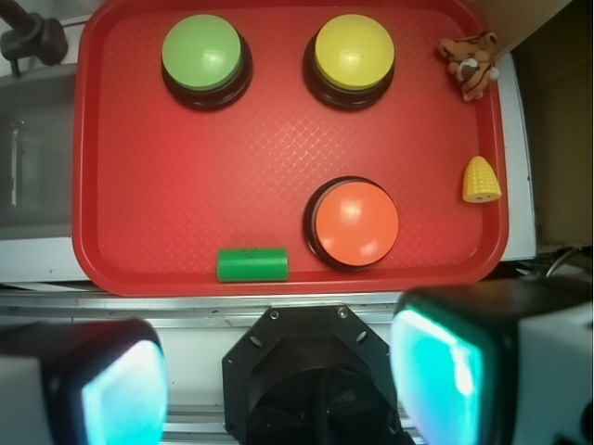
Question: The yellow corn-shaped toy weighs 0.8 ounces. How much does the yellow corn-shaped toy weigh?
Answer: It weighs 0.8 ounces.

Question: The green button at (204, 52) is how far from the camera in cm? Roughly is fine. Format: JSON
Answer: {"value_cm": 26}

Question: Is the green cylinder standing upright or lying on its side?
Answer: The green cylinder is lying on its side.

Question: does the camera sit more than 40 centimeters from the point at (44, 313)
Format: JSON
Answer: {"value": false}

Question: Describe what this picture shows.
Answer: A red tray holds green, yellow and orange-red domed buttons, a green cylinder, a yellow toy shaped like corn and a small brown animal figure, with a gripper at the bottom of the view.

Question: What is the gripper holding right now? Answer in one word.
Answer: Nothing

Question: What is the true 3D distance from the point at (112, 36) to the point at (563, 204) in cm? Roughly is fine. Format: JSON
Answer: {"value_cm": 48}

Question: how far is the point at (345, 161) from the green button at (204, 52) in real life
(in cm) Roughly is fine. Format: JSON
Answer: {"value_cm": 16}

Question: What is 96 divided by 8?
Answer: It is 12.

